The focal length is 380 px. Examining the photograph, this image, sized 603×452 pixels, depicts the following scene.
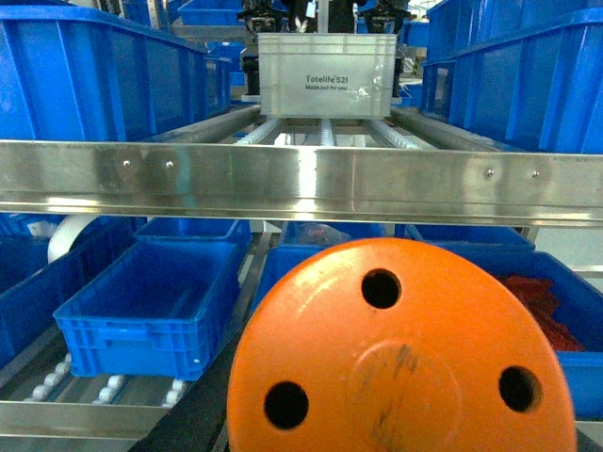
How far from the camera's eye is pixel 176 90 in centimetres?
69.1

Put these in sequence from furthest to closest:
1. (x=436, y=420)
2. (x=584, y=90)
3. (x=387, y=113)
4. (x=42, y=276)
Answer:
1. (x=387, y=113)
2. (x=42, y=276)
3. (x=584, y=90)
4. (x=436, y=420)

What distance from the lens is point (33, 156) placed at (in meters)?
0.47

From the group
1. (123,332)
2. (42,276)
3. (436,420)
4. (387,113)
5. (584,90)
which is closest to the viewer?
(436,420)

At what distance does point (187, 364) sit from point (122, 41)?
0.63m

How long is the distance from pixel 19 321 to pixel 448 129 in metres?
1.06

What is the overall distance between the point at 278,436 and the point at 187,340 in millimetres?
792

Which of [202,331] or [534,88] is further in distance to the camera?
[202,331]

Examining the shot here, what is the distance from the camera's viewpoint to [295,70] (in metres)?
1.06

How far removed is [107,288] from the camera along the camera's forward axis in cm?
94.7

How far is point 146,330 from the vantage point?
2.552 feet

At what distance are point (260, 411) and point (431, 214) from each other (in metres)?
0.48

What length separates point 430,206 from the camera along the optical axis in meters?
0.50

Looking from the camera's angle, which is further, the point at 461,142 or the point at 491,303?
the point at 461,142

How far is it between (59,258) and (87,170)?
2.237 feet

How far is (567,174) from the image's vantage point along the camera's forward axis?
1.554 feet

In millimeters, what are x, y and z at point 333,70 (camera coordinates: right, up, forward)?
(72, 462, 1058)

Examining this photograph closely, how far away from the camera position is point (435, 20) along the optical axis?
1.16m

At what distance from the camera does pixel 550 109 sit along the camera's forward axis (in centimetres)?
51.0

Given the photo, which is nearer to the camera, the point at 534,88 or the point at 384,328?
the point at 384,328

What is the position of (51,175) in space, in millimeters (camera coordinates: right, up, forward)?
(-329, 76, 485)

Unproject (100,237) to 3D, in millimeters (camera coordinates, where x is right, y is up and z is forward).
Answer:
(-659, -10, 1202)

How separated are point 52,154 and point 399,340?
537mm
